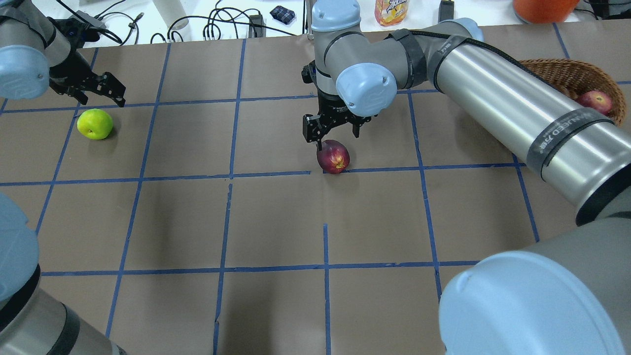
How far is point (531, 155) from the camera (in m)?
0.345
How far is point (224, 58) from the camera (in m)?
1.059
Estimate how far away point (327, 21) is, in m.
0.508
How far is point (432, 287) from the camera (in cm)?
75.3
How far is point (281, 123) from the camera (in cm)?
95.2
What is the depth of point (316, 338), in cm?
72.2
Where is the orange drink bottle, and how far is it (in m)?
(387, 13), 1.153 m
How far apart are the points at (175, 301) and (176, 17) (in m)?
0.938
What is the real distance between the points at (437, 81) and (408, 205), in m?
0.414
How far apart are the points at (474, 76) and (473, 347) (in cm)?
31.0
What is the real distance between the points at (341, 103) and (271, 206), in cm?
34.0
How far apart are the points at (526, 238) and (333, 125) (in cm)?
51.8
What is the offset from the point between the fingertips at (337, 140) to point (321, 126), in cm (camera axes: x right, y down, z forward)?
-3.8, -2.1, -6.2
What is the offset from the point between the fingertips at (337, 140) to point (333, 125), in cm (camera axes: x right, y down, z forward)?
-1.3, -2.2, -7.6
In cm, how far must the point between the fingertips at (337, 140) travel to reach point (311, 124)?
11.2
